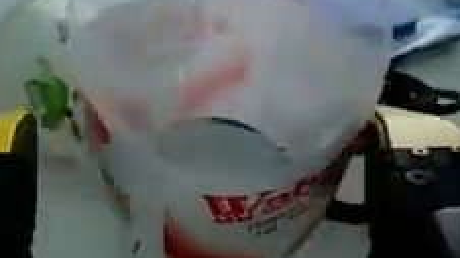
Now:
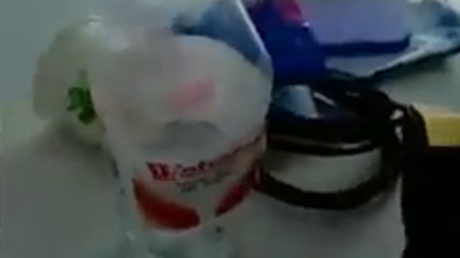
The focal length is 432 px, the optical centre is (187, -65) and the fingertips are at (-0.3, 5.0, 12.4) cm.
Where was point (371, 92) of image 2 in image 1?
[400, 77]
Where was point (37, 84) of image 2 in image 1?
out of view
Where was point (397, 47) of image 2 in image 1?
[405, 32]
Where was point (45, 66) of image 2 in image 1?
out of view
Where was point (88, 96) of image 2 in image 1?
[59, 90]
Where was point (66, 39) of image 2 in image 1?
[15, 19]
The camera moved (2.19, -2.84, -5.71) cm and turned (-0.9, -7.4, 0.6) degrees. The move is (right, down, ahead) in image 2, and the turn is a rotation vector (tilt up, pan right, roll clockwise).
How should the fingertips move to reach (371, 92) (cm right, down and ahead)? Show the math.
In image 1: (400, 77)
Lens distortion: large, but it has little effect on this depth
Corrected for the turn = (400, 77) rotated by (0.9, 7.4, -0.6) degrees = (475, 77)
Parallax in x = 475 - 371 = 104 px
Pixels from centre = 475 - 187 = 288 px
Depth = (focal length * move right - pixels from centre * move ahead) / parallax = (432 * 2.19 - 288 * (-5.71)) / 104 = (946.08 - (-1644.48)) / 104 = 2590.56 / 104 = 24.9 cm
Right of the camera ~ 12.0 cm
Down from the camera ~ 10.2 cm
From the fingertips = (right, down, depth) - fingertips = (12.0, 10.2, 24.9) - (-0.3, 5.0, 12.4) = (12.3, 5.2, 12.5) cm
Between the fingers? no
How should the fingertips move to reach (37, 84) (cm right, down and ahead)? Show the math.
In image 1: out of view, so can't triangulate
Estimated depth ~ 22.9 cm
Right of the camera ~ -8.7 cm
Down from the camera ~ 8.6 cm
From the fingertips = (right, down, depth) - fingertips = (-8.7, 8.6, 22.9) - (-0.3, 5.0, 12.4) = (-8.4, 3.6, 10.5) cm
Between the fingers? no
